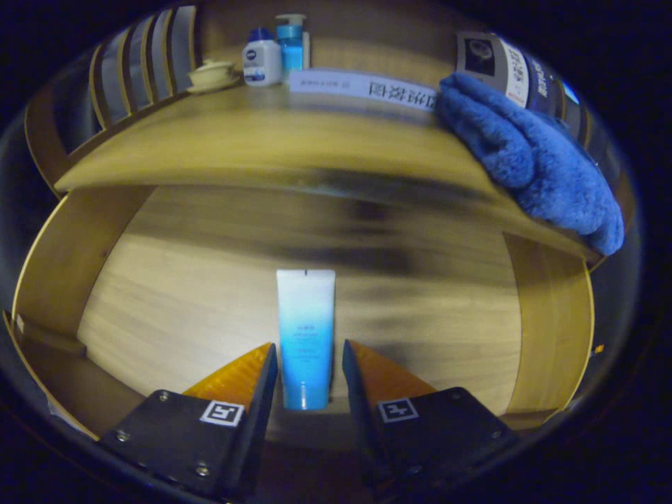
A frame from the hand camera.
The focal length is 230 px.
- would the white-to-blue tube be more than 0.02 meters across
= yes
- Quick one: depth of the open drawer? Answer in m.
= 0.164
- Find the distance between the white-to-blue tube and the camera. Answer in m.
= 0.130
